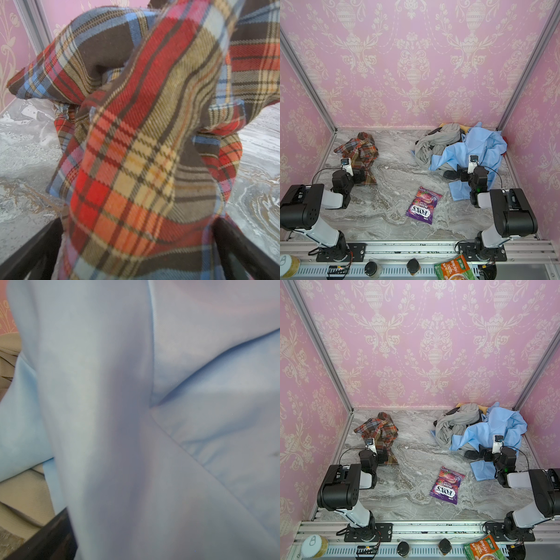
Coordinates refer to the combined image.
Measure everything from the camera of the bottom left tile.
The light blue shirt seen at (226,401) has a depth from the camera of 68 millimetres.
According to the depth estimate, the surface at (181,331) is 64 millimetres from the camera.
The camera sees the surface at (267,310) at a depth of 73 millimetres.
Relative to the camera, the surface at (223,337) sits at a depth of 67 millimetres.
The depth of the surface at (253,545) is 62 millimetres.
